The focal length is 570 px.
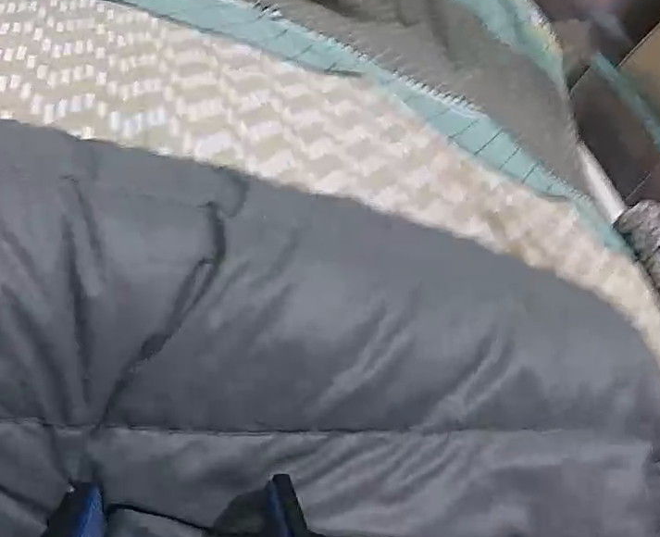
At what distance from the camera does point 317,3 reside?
0.584 m

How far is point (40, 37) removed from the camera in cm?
28.8

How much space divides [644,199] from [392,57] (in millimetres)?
592

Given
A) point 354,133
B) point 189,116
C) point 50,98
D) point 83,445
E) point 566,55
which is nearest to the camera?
point 83,445

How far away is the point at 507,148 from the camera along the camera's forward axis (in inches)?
24.08

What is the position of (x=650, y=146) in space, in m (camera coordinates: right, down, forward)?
(0.601, -0.238, 0.918)

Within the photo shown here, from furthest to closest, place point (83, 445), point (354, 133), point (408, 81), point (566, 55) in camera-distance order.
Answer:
point (566, 55) → point (408, 81) → point (354, 133) → point (83, 445)

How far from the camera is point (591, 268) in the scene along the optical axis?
22.16 inches

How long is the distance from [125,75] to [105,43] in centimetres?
4.0

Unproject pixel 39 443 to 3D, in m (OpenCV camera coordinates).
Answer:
(-0.057, 0.034, 0.098)

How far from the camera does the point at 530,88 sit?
2.639ft

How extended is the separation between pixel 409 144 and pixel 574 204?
31.2cm

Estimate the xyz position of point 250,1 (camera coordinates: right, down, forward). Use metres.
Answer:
(-0.060, -0.254, 0.497)

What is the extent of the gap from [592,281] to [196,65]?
1.377ft

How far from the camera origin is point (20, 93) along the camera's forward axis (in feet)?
0.798

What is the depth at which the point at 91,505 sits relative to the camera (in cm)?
9.1

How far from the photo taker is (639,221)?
0.739m

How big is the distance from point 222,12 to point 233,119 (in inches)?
7.10

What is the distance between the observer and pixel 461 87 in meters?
0.680

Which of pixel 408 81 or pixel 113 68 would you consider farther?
pixel 408 81

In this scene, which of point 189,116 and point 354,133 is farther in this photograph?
point 354,133

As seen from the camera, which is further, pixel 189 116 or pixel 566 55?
pixel 566 55

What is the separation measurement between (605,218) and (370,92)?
453 mm
